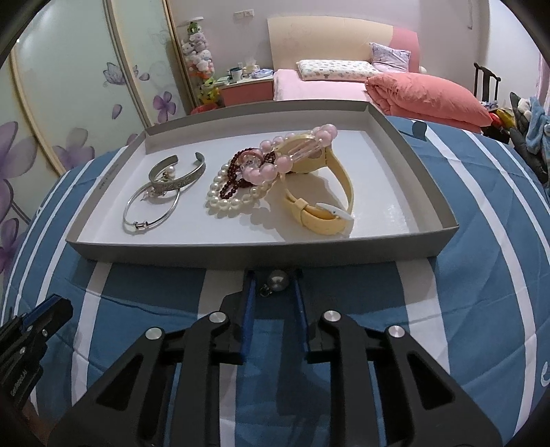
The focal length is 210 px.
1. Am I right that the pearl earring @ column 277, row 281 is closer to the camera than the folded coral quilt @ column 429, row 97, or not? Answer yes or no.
yes
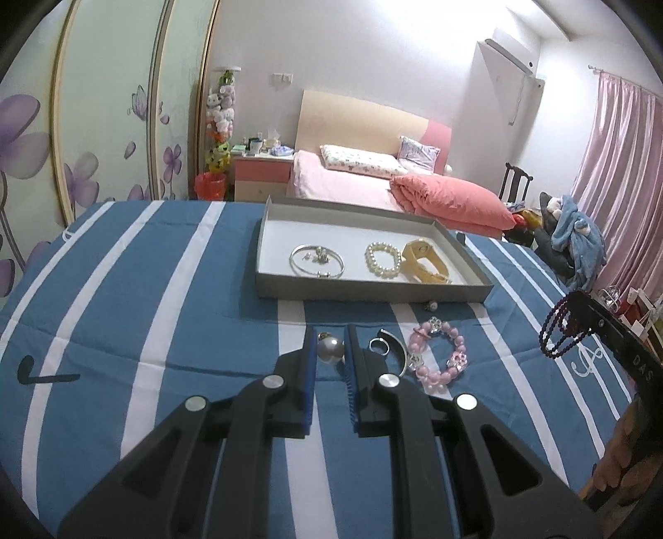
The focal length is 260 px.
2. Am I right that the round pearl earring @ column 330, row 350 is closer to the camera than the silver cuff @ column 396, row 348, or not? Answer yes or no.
yes
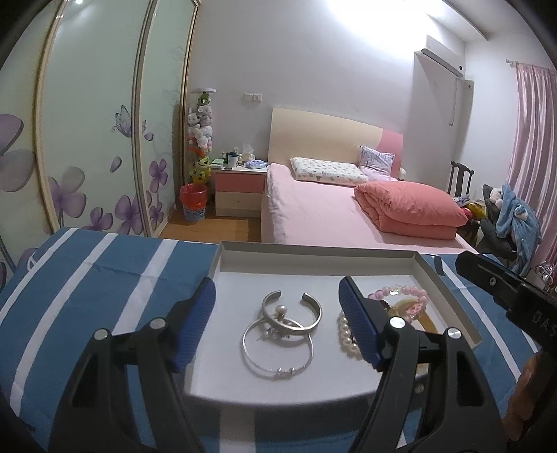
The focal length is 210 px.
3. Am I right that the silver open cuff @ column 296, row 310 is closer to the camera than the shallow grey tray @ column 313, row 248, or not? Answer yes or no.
yes
